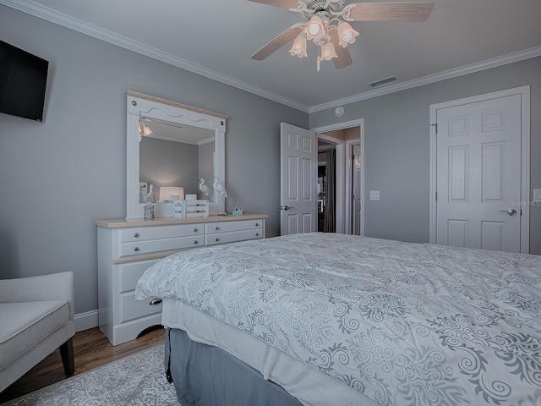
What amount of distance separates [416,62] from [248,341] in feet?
10.6

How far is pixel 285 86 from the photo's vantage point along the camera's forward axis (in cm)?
360

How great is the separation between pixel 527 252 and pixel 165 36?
13.2ft

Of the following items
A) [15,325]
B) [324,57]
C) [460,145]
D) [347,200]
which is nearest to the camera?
[15,325]

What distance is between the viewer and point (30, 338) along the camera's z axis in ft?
4.60

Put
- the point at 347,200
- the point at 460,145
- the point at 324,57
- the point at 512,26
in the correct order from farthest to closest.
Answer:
the point at 347,200 → the point at 460,145 → the point at 512,26 → the point at 324,57

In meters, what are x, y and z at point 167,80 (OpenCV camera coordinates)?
(-1.06, -1.26, 2.87)

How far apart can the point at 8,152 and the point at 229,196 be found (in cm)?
201

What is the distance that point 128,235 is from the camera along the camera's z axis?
2152 mm

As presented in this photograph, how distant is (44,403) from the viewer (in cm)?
148

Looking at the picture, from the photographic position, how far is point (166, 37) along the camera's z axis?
2.51 metres

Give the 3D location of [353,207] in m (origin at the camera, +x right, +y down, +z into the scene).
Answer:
(1.52, 0.09, 5.07)

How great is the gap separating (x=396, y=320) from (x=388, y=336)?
0.06 m

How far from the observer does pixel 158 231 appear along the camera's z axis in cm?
233

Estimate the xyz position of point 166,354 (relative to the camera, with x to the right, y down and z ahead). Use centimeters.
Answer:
(-61, 88, 162)

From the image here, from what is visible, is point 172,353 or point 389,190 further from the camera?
point 389,190

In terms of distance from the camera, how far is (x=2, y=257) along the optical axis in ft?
6.62

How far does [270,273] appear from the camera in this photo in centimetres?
113

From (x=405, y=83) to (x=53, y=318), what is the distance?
4.07 meters

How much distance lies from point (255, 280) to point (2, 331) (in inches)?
49.0

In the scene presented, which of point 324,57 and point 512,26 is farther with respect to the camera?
point 512,26

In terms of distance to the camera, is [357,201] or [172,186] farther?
[357,201]

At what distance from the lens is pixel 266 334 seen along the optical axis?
3.03ft
